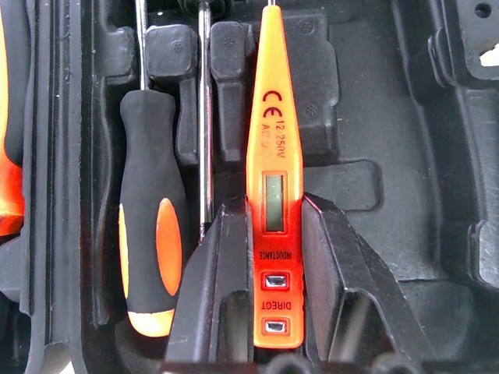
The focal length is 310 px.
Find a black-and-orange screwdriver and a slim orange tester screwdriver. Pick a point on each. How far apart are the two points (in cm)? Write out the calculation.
Black-and-orange screwdriver: pixel (152, 234), depth ≈ 9.7 cm
Slim orange tester screwdriver: pixel (273, 178), depth ≈ 9.1 cm
Offset across the image ≈ 4.2 cm
Depth offset = 9.7 - 9.1 = 0.6 cm
Distance = sqrt(offset across the image^2 + depth offset^2) = sqrt(4.2^2 + 0.6^2) = 4.2 cm
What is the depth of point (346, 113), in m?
0.116
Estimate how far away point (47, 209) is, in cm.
9.9
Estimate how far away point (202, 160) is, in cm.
10.3
